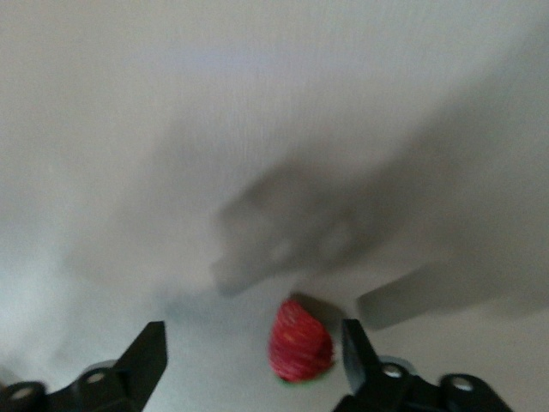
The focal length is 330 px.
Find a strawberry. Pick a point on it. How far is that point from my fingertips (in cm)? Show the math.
Where the fingertips would meet: at (254, 328), depth ≈ 16.4 cm
Strawberry: at (301, 342), depth ≈ 15.1 cm
Forward = object depth - fingertip depth = 15.1 - 16.4 = -1.3 cm
Right of the fingertips ≈ 2.2 cm
Down from the fingertips ≈ 0.2 cm
Distance = sqrt(forward^2 + right^2 + down^2) = sqrt((-1.3)^2 + 2.2^2 + 0.2^2) = 2.6 cm
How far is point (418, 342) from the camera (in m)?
0.16
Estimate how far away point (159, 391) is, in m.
0.25
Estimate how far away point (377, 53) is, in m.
0.11
